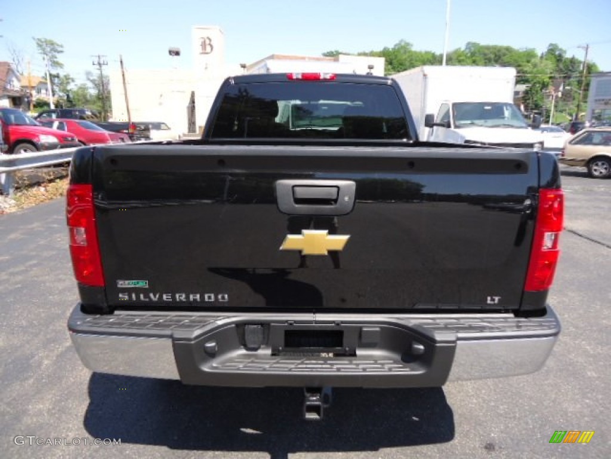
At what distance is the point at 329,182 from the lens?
2.11 meters

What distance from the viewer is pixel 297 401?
10.0ft

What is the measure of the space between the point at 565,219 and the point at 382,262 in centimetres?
860

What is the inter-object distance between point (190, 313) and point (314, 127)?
258cm

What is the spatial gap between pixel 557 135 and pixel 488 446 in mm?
20861

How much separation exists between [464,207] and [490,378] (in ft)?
2.81

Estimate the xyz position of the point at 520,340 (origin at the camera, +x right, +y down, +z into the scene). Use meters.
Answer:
(1.02, 0.53, 2.14)

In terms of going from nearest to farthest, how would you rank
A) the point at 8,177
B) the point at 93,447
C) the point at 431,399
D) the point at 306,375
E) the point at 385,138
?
the point at 306,375, the point at 93,447, the point at 431,399, the point at 385,138, the point at 8,177

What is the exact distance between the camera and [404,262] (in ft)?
7.23

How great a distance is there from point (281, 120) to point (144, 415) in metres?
2.73

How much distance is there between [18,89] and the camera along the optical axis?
76.5 m

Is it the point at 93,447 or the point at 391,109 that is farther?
the point at 391,109

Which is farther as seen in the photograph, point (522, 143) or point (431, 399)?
point (522, 143)

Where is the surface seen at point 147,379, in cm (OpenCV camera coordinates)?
(-118, 112, 338)

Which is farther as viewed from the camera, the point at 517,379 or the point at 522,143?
the point at 522,143

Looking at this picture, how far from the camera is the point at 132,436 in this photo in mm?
2693

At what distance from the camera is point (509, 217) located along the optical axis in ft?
7.01

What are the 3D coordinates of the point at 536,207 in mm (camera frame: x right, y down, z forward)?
(1090, -103, 2125)

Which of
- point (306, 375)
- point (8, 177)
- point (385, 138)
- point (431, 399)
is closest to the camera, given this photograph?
point (306, 375)

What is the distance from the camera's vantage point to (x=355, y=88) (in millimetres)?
4246

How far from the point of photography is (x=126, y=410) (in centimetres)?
296

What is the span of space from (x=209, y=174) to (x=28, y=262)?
196 inches

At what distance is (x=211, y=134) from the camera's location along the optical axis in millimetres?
4195
